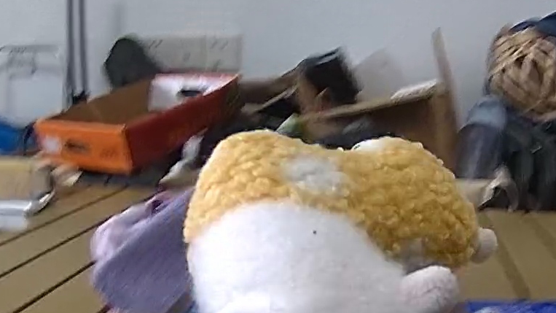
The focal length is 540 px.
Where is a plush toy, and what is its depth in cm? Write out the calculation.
Position in the image: (323, 259)
Edge pixels: (192, 283), (456, 297)
Size in pixels = sqrt((456 - 192)^2 + (297 - 283)^2) = 264 px
Physical size: about 6.1 cm
Distance from the camera = focal length * physical size / size in pixels = 540 * 6.1 / 264 = 12.5 cm
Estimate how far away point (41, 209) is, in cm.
61.2
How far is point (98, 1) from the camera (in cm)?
130.1
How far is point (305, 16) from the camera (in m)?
1.227
